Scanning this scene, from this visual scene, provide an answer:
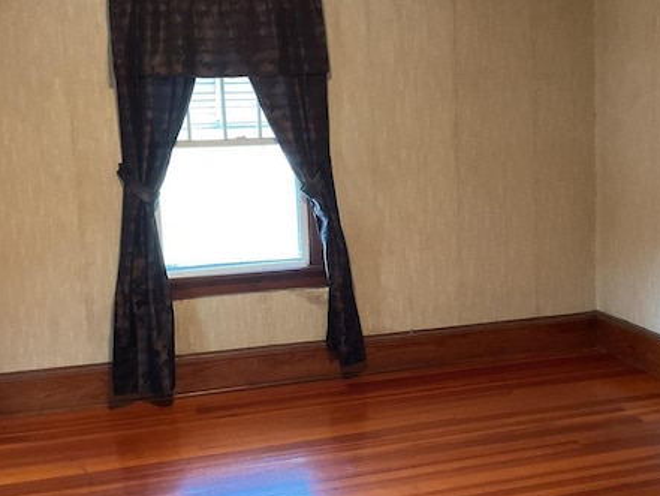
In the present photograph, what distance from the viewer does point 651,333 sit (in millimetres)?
4822

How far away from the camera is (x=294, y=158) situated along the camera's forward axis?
4772 millimetres

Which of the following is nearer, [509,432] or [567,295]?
[509,432]

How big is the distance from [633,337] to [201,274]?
2.58 metres

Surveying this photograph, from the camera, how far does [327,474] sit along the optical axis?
3698 millimetres

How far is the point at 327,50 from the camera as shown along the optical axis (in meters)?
4.78

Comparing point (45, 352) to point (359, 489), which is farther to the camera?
point (45, 352)

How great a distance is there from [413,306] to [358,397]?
0.73m

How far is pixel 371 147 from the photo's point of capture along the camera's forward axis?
4958mm

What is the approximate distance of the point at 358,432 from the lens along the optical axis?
4.19 m

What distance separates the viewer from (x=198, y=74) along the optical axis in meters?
4.60

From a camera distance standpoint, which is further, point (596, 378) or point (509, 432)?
point (596, 378)

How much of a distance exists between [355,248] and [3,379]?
2051mm

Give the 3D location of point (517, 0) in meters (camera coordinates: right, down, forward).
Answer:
(1.14, -1.50, 5.05)

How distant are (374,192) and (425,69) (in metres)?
0.79

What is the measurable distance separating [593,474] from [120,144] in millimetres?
2930

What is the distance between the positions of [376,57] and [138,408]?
2.38 metres

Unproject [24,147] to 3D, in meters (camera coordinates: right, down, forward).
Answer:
(-1.61, -0.53, 4.57)

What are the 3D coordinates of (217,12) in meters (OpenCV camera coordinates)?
(-0.61, -1.28, 4.60)

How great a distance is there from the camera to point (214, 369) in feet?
16.0

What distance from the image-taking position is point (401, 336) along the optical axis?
512 cm
